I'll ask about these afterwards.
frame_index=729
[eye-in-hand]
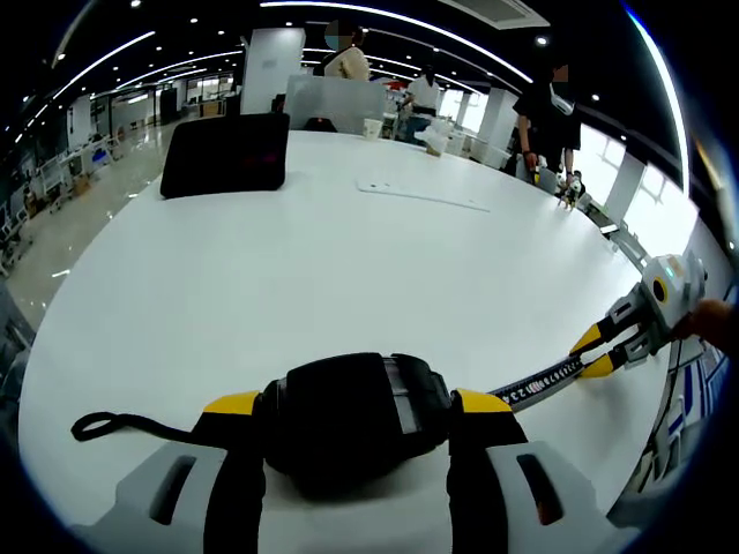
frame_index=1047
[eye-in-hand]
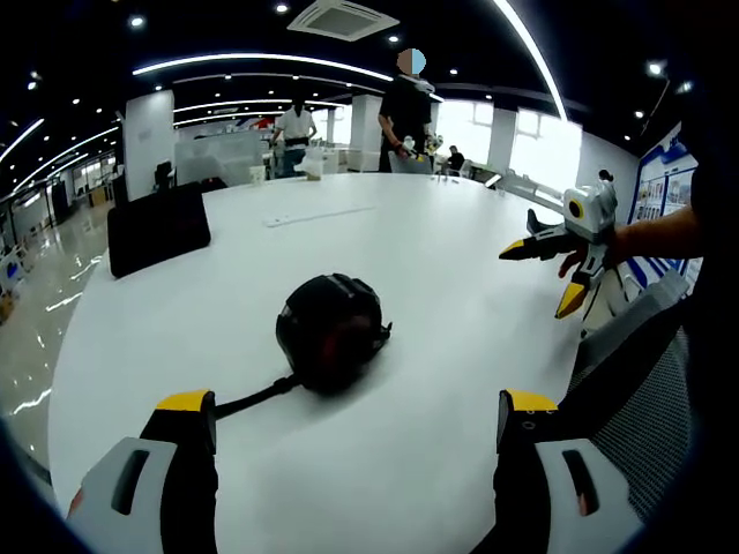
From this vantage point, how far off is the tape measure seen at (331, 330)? roughly 164mm
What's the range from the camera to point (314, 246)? roughly 431mm
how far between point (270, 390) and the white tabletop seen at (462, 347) roughly 201mm
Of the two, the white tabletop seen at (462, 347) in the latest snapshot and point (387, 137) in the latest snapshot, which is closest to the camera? the white tabletop seen at (462, 347) in the latest snapshot
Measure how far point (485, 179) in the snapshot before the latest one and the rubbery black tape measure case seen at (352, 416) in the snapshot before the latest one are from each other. roughly 919mm
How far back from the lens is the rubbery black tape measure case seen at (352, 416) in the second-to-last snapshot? roughly 71mm
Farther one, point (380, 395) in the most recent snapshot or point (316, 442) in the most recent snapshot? point (380, 395) in the most recent snapshot
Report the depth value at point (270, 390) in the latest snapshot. roughly 182mm
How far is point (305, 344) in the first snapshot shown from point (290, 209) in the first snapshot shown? roughly 218mm
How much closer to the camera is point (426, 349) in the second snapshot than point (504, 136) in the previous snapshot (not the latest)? 3958mm
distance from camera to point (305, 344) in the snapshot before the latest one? roughly 181mm
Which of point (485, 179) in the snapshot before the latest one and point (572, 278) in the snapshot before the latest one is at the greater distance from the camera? point (485, 179) in the snapshot before the latest one
